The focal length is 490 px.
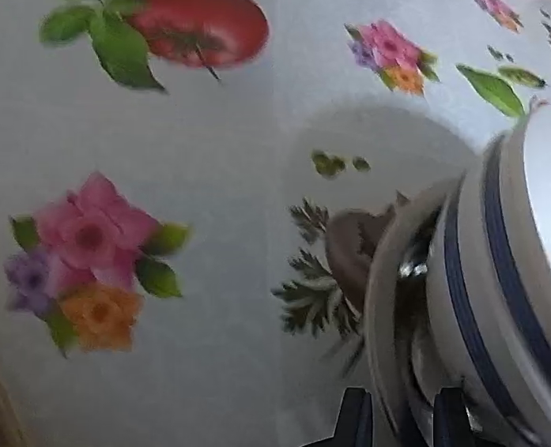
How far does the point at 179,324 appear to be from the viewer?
0.470 ft

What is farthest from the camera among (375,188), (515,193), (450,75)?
(450,75)

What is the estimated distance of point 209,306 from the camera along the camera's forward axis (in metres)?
0.149

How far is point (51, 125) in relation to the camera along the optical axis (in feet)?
0.520

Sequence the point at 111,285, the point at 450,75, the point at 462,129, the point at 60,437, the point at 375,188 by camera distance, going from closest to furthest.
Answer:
1. the point at 60,437
2. the point at 111,285
3. the point at 375,188
4. the point at 462,129
5. the point at 450,75

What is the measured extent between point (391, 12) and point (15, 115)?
21.3cm

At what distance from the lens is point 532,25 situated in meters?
0.358

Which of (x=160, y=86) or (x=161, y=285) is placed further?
(x=160, y=86)

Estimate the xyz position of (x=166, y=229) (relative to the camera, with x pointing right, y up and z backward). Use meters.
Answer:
(-0.036, -0.001, -0.156)

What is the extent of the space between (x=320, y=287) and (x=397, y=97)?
0.114 m

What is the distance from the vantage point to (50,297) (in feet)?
0.438

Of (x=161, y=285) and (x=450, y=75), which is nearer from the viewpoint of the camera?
(x=161, y=285)

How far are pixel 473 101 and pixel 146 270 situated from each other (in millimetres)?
202

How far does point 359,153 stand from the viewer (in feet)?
0.662

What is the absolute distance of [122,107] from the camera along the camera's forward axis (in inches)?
6.77

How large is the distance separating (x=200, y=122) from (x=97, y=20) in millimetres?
70

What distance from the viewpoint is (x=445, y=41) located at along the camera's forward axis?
0.276m

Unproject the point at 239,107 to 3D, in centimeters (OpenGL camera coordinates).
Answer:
(-1.6, 4.6, -19.0)

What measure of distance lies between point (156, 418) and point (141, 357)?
0.059 feet

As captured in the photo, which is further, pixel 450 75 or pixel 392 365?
pixel 450 75

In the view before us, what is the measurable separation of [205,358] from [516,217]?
0.096 metres

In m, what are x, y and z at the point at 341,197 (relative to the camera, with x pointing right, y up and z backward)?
(0.025, 0.010, -0.187)

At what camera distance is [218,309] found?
150mm
